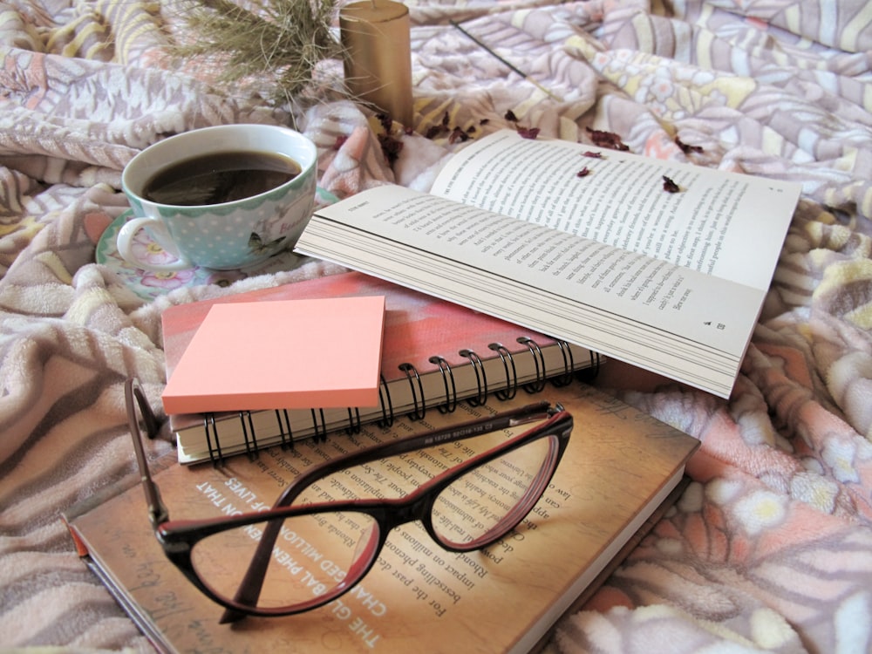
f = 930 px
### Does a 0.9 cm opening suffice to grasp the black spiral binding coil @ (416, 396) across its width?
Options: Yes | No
No

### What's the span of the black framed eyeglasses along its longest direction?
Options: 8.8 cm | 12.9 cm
12.9 cm

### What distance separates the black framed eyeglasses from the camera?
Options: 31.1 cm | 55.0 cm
31.1 cm

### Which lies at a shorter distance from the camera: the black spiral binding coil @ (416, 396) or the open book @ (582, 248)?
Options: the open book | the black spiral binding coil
the black spiral binding coil

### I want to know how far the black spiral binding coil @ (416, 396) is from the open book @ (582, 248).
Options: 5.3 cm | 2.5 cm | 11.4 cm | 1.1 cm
11.4 cm

